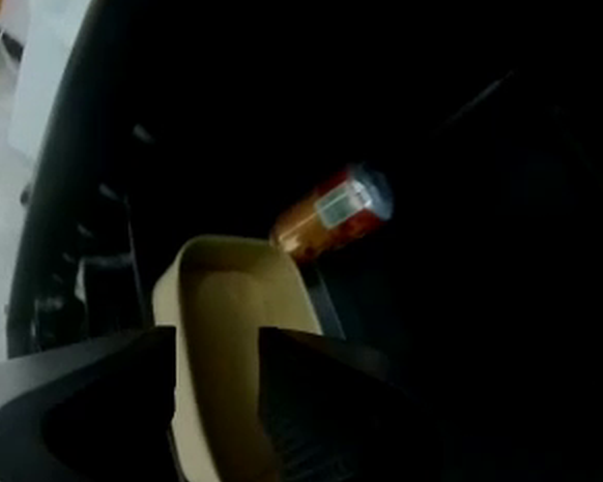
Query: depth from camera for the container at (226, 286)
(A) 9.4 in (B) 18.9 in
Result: (A)
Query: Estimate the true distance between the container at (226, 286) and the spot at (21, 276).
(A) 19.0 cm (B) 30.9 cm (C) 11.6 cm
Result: (B)
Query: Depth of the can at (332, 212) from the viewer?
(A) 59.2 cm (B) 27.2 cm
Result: (B)
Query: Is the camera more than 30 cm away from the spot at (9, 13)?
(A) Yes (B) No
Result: (A)
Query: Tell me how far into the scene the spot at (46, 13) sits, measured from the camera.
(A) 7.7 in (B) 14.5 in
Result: (B)
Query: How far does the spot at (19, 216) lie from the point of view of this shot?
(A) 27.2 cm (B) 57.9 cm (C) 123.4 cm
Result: (B)
